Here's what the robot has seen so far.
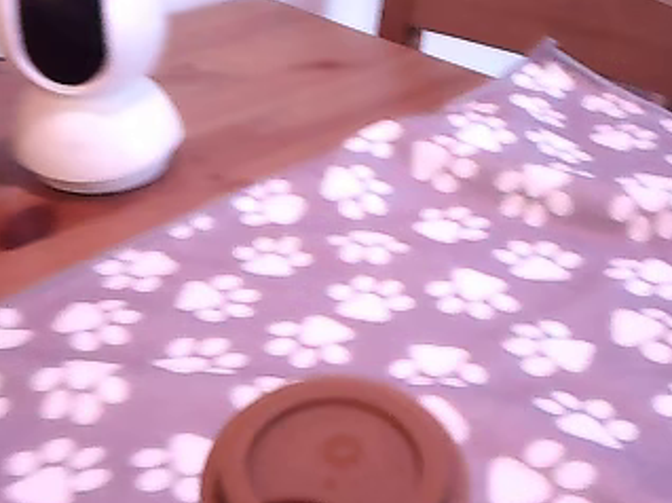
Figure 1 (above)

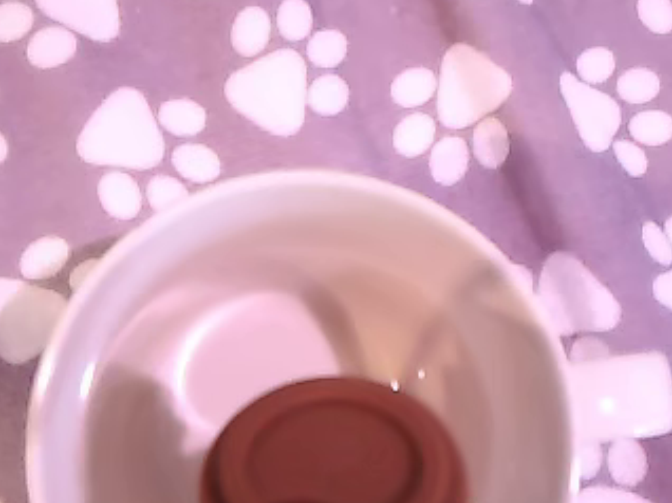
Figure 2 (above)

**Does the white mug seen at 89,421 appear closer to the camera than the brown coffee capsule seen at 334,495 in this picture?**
No

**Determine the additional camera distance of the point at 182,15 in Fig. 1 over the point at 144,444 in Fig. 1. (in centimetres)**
Approximately 38.3 cm

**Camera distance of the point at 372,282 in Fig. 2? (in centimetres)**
Approximately 16.8 cm

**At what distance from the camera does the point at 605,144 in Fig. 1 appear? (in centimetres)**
Approximately 50.6 cm

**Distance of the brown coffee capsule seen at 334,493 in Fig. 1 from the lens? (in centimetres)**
Approximately 10.6 cm

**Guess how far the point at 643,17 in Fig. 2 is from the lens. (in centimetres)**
Approximately 24.4 cm

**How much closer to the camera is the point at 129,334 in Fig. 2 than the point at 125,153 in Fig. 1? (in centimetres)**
29.5 cm

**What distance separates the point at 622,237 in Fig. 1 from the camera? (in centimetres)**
Approximately 42.2 cm

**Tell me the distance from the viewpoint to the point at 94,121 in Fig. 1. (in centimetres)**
Approximately 44.5 cm

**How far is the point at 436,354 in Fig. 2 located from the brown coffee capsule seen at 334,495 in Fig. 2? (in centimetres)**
Approximately 7.1 cm

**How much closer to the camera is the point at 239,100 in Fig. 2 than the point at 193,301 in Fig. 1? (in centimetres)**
15.2 cm

